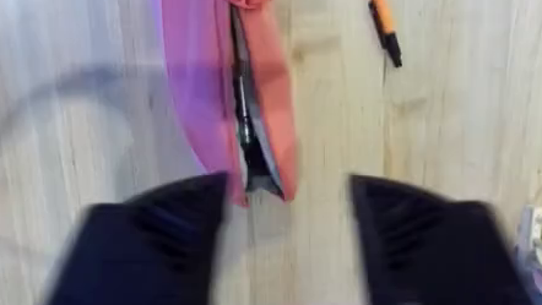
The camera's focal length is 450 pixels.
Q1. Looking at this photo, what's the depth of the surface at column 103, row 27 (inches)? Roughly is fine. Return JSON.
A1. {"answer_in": 14}

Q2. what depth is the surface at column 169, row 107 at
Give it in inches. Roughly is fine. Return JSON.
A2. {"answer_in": 15}

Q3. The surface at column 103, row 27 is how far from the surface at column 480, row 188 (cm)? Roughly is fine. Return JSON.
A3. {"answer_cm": 40}

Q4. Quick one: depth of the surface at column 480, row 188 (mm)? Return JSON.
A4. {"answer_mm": 472}

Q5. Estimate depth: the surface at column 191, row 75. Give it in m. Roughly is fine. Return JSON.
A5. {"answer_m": 0.31}

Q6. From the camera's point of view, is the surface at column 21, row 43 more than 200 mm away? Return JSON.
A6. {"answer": true}

